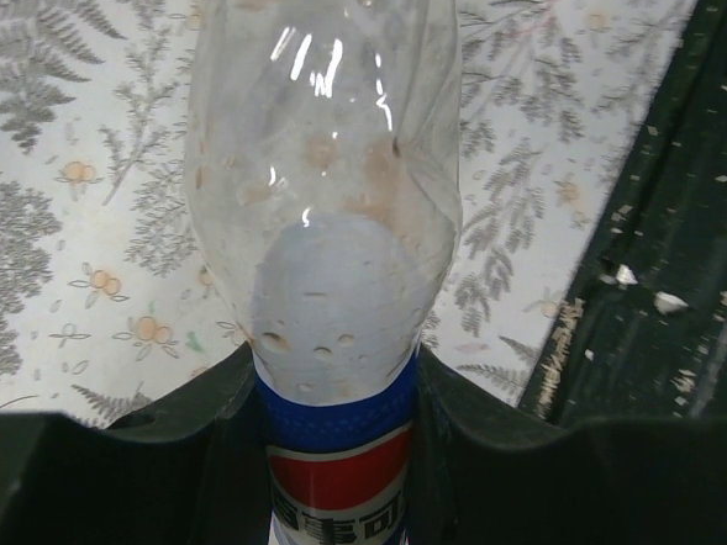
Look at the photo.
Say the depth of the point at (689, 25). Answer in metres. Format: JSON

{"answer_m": 0.272}

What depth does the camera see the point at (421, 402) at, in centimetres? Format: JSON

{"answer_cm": 8.9}

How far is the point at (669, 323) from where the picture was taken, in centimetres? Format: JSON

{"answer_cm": 26.7}

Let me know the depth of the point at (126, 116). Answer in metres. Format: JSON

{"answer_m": 0.257}

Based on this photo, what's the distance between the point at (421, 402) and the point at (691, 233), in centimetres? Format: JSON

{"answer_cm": 25.2}

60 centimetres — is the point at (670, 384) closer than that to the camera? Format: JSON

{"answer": true}

